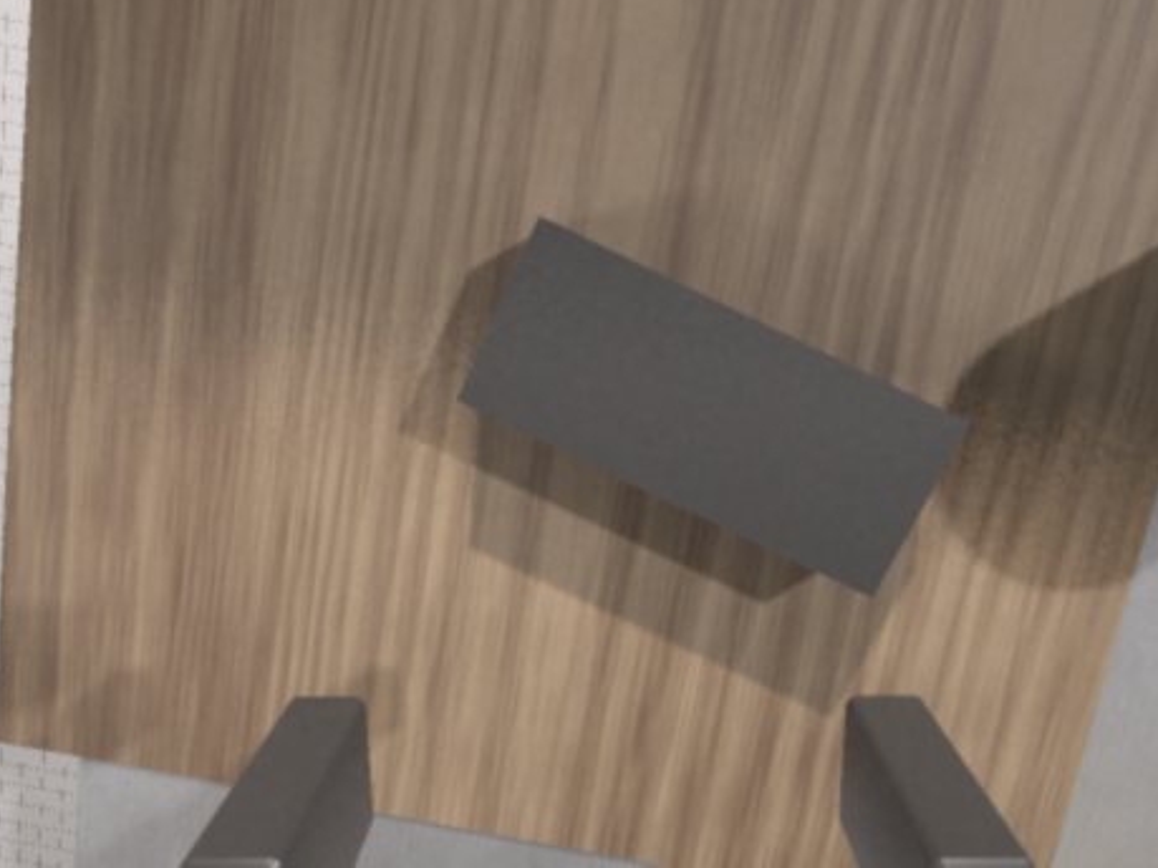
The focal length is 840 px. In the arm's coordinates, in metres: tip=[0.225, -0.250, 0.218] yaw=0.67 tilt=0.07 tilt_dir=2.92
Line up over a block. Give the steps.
Block: pixel (710, 407)
Where the gripper would land: (625, 488)
Error right in the picture ≈ 0.021 m
Error up in the picture ≈ 0.028 m
Picture right, in the arm's axes = (cos(yaw), sin(yaw)) = (cos(0.67), sin(0.67)) = (0.784, 0.621)
Picture up, in the arm's axes = (-sin(yaw), cos(yaw)) = (-0.621, 0.784)
Move = error right · picture right + error up · picture up = 0.021 · (0.784, 0.621) + 0.028 · (-0.621, 0.784) = (-0.001, 0.035) m
Target = tip + move = (0.225, -0.250) + (-0.001, 0.035) = (0.224, -0.215) m
Distance to move = √((-0.001)² + 0.035²) = 0.035 m
Lined up before moving (within 0.02 m)? 0.035 ≥ 0.02, so no
